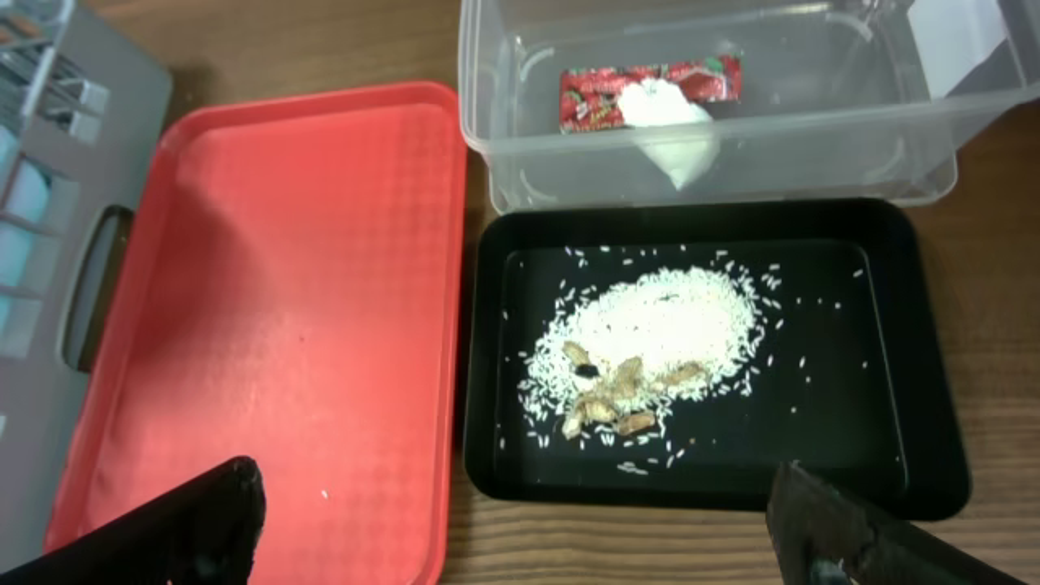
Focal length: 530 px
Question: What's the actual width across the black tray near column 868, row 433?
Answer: 19.0 cm

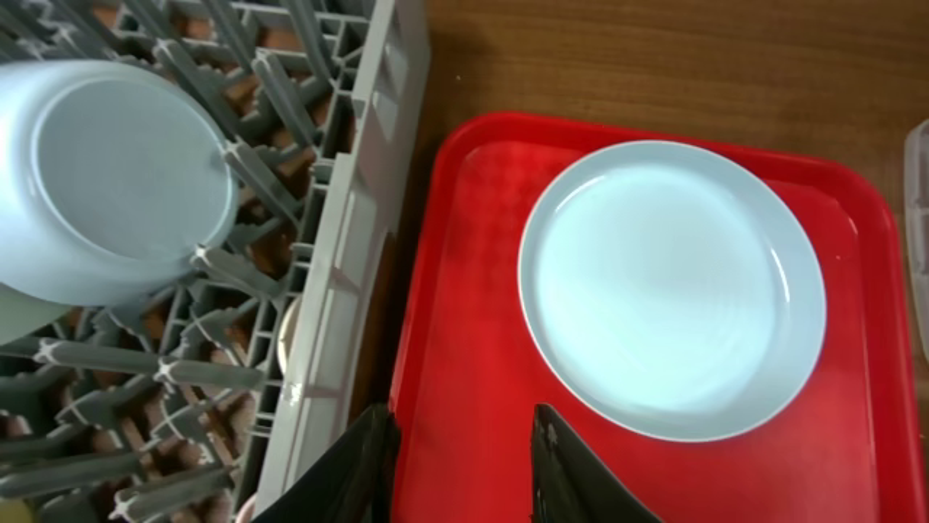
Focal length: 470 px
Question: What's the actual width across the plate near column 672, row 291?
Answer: 18.6 cm

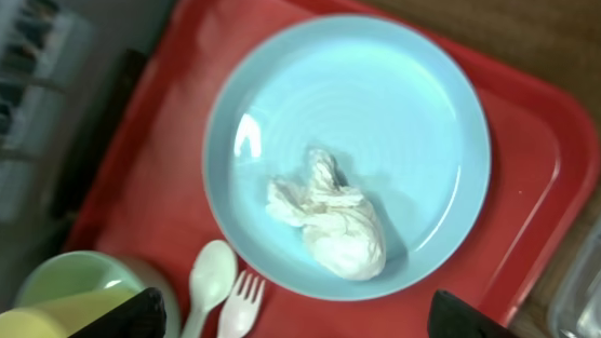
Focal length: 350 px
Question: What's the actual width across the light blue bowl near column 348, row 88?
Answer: 18.4 cm

